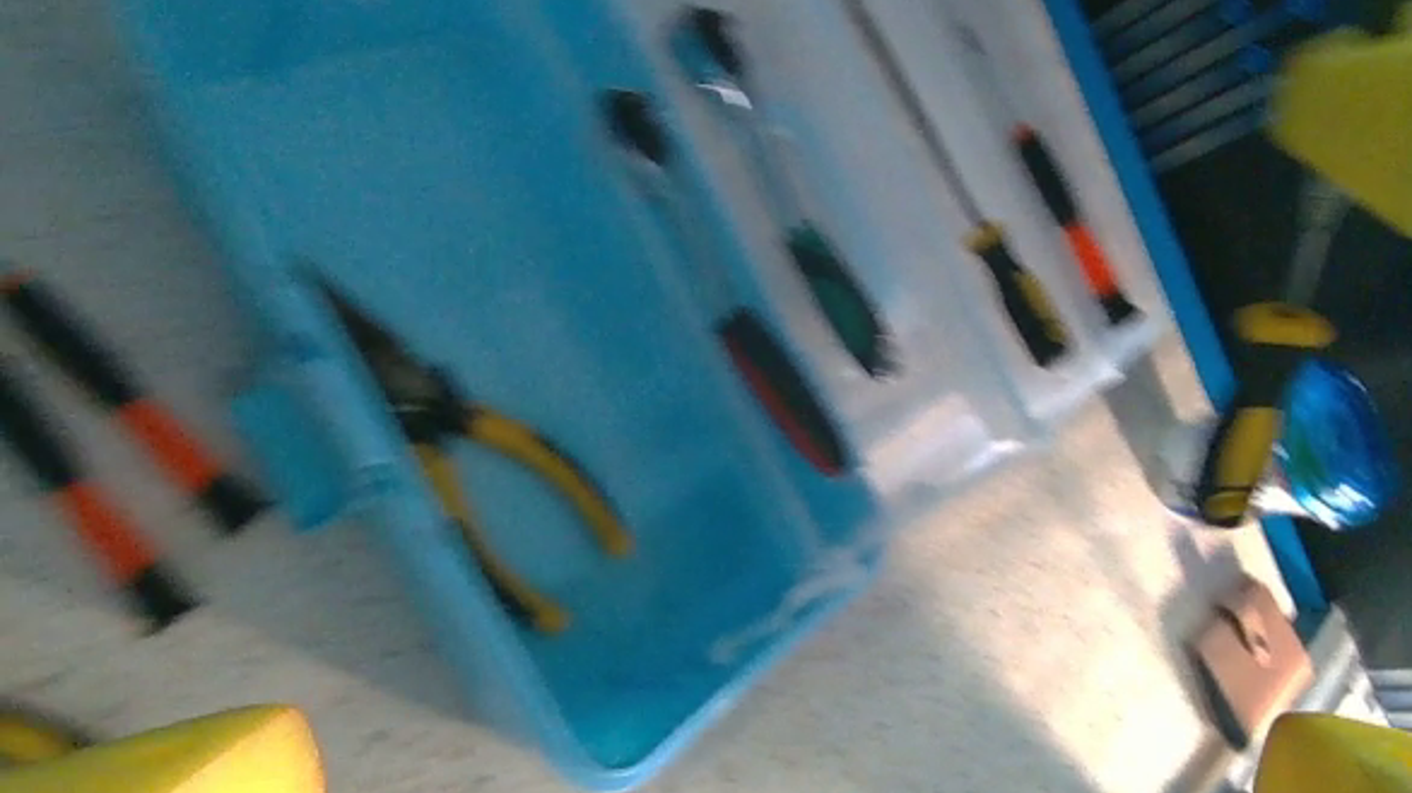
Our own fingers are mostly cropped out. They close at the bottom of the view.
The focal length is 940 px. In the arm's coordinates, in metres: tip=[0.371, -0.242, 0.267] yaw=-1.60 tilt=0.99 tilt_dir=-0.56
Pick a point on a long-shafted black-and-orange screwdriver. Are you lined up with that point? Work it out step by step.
Long-shafted black-and-orange screwdriver: pixel (39, 312)
Where the gripper would land if it went straight down: (279, 741)
Offset right in the picture ≈ -0.083 m
Offset up in the picture ≈ 0.115 m
Picture right, in the arm's axes = (cos(yaw), sin(yaw)) = (cos(-1.60), sin(-1.60)) = (-0.029, -1.000)
Picture up, in the arm's axes = (-sin(yaw), cos(yaw)) = (1.000, -0.029)
Move = offset right × picture right + offset up × picture up = -0.083 × (-0.029, -1.000) + 0.115 × (1.000, -0.029) = (0.117, 0.080) m
Goal = tip + move = (0.371, -0.242) + (0.117, 0.080) = (0.488, -0.162) m
Distance to move = √(0.117² + 0.080²) = 0.142 m
Lined up (within 0.02 m)? 0.142 ≥ 0.02, so no
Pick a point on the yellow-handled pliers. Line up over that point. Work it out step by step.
Yellow-handled pliers: pixel (430, 408)
Where the gripper would land if it went straight down: (279, 741)
Offset right in the picture ≈ 0.028 m
Offset up in the picture ≈ 0.109 m
Picture right, in the arm's axes = (cos(yaw), sin(yaw)) = (cos(-1.60), sin(-1.60)) = (-0.029, -1.000)
Picture up, in the arm's axes = (-sin(yaw), cos(yaw)) = (1.000, -0.029)
Move = offset right × picture right + offset up × picture up = 0.028 × (-0.029, -1.000) + 0.109 × (1.000, -0.029) = (0.108, -0.031) m
Goal = tip + move = (0.371, -0.242) + (0.108, -0.031) = (0.479, -0.273) m
Distance to move = √(0.108² + (-0.031)²) = 0.112 m
Lined up to begin with (within 0.02 m)? 0.112 ≥ 0.02, so no
